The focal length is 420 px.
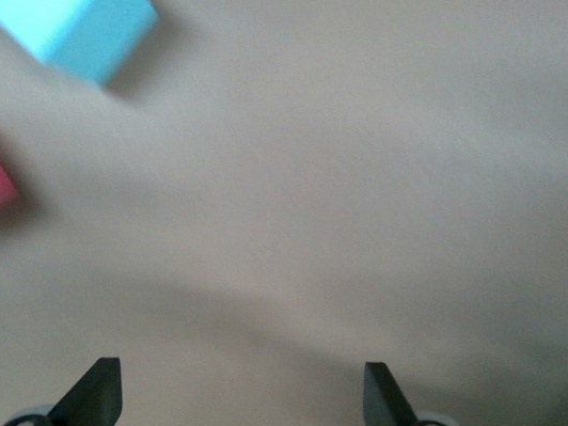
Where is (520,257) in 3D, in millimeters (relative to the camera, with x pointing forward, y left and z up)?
(259, -146, -28)

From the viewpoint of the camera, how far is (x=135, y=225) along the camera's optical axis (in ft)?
0.870

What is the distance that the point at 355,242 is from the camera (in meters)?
0.261

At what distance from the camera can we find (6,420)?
277 millimetres

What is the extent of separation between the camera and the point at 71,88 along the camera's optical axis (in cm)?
26.1

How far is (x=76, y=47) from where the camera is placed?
217 millimetres

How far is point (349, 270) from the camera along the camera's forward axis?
0.862 ft

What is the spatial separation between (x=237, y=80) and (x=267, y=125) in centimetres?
3.3

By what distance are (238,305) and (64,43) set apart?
17.8 cm

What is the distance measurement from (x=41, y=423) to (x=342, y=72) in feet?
0.751

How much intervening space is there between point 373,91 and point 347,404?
0.200 meters

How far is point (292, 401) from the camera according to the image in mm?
270

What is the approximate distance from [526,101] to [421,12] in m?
0.083

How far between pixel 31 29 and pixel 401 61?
202 millimetres

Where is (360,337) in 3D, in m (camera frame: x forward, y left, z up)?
(0.265, -0.049, -0.080)

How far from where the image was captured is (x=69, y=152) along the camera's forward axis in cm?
26.4

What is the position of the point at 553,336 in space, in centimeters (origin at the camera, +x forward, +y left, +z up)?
(26.1, -16.9, -7.8)

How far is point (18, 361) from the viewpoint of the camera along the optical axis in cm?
27.4
